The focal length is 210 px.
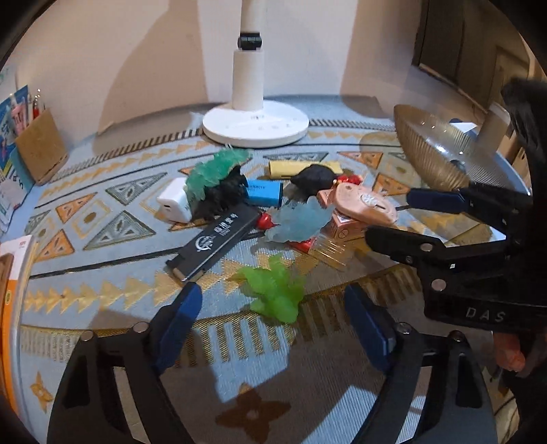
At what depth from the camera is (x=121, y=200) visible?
183mm

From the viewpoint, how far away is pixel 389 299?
136 millimetres

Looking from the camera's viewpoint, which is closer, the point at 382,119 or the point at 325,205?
the point at 325,205

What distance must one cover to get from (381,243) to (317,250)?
0.05 meters

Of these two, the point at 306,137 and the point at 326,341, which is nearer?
the point at 326,341

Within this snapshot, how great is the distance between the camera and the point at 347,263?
0.15m

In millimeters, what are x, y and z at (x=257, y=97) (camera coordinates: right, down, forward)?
(-20, -201, 277)

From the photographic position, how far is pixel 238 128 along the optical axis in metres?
0.25

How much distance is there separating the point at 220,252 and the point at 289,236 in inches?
1.98

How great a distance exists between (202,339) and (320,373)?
77 millimetres

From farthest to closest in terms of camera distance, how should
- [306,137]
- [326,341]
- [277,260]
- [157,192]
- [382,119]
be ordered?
[382,119] > [306,137] > [157,192] > [277,260] > [326,341]

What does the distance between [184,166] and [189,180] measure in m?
0.09

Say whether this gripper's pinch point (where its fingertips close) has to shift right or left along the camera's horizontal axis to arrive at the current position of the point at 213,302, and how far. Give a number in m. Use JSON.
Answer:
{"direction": "left", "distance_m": 0.038}

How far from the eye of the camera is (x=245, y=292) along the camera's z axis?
0.449 ft

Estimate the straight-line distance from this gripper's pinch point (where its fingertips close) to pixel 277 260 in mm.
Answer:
26

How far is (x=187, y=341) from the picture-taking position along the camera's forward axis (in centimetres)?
11.2

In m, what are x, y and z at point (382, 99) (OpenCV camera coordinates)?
(0.268, -0.312, 0.386)

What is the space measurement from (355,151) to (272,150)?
119mm

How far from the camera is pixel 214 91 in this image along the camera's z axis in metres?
0.31

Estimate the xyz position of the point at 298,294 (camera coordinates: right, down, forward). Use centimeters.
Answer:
(1.8, 4.3, 13.1)

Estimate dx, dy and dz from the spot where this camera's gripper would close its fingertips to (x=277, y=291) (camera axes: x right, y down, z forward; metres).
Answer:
(0.004, 0.005, -0.002)

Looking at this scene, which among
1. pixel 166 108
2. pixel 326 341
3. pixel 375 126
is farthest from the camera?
pixel 375 126

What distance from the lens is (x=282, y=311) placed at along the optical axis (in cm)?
12.2

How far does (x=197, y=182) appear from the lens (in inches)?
5.66

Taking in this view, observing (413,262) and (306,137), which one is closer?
(413,262)

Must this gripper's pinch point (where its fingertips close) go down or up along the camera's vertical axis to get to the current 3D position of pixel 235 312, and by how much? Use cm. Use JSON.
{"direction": "down", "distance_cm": 2.0}

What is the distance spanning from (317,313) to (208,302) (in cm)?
7.3
